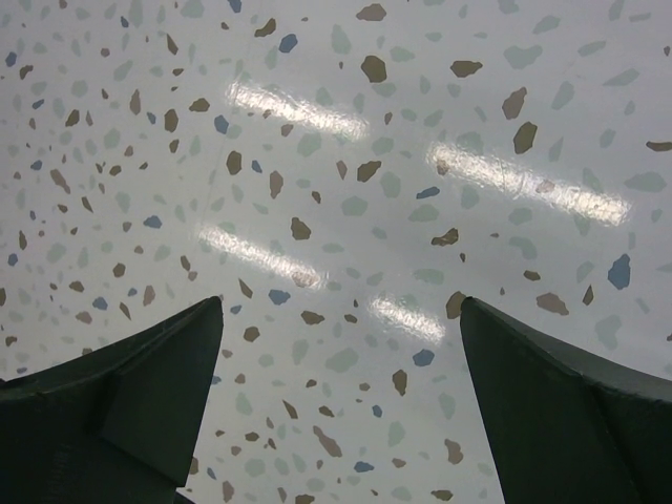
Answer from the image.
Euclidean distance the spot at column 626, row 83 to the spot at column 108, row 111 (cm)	39.8
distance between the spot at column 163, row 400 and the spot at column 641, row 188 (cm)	27.9
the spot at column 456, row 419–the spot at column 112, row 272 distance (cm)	32.5
